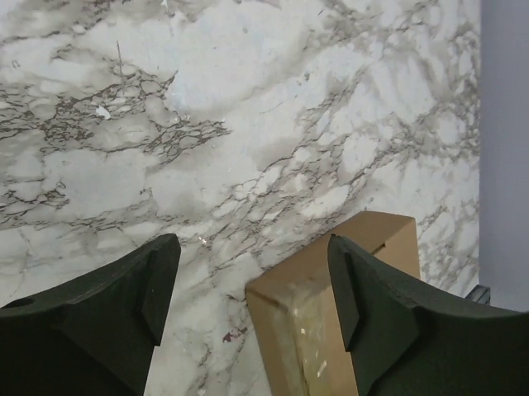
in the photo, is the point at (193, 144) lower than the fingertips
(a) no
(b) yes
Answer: a
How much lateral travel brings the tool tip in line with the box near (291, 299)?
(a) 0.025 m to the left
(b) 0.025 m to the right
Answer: b
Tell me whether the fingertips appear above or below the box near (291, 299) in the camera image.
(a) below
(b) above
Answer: b
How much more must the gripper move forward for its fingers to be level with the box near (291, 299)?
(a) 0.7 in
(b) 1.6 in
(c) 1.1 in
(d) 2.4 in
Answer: a
